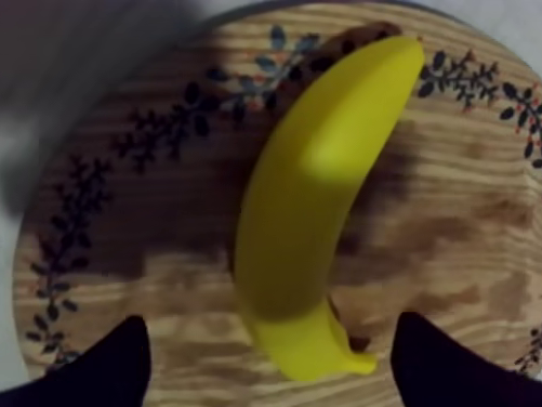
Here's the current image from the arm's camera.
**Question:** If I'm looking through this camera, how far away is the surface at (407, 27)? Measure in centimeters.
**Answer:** 13.5 cm

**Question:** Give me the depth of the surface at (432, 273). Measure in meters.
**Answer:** 0.187 m

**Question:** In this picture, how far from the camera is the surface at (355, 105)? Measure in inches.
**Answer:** 4.7 in

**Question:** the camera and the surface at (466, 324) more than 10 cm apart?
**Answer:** Yes

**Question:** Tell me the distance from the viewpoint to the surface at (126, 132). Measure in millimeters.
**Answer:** 139 mm

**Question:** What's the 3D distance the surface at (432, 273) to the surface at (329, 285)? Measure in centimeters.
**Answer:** 5.1 cm

